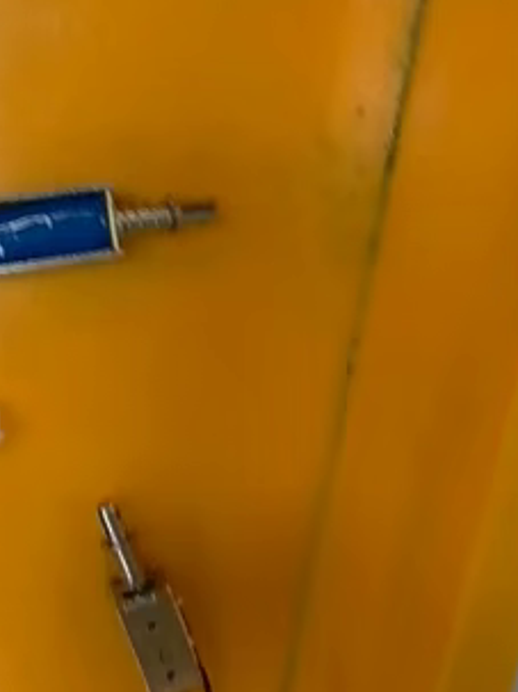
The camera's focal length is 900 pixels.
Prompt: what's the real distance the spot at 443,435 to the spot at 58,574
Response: 10.1 cm

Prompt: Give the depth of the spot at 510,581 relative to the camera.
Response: 16.9 cm

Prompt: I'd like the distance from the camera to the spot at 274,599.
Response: 23.3 cm

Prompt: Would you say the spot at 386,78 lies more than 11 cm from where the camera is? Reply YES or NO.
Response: YES

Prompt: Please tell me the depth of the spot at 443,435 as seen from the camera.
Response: 18.2 cm

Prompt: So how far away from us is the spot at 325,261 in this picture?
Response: 21.8 cm

